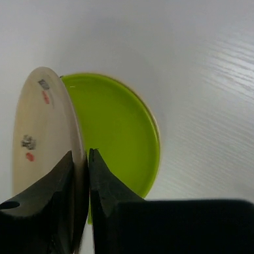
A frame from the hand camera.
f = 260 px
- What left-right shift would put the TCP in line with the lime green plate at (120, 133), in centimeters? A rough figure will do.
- 3 cm to the right
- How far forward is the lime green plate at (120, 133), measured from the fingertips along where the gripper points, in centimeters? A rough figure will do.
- 7 cm
